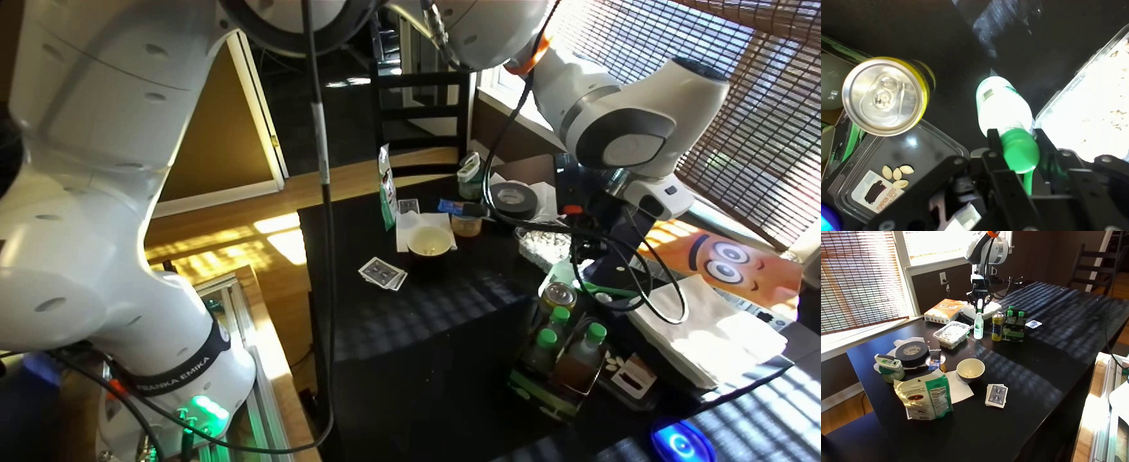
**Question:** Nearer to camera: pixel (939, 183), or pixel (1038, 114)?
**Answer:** pixel (939, 183)

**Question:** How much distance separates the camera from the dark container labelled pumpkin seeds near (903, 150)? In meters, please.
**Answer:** 0.326

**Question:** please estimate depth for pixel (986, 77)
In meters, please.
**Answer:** 0.316

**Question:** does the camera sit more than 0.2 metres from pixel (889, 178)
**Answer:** yes

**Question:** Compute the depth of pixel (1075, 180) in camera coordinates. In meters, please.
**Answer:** 0.097

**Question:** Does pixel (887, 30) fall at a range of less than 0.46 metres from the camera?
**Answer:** yes

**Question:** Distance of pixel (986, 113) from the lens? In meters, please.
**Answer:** 0.205

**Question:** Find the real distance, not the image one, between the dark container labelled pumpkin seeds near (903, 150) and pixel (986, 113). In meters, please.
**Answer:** 0.170

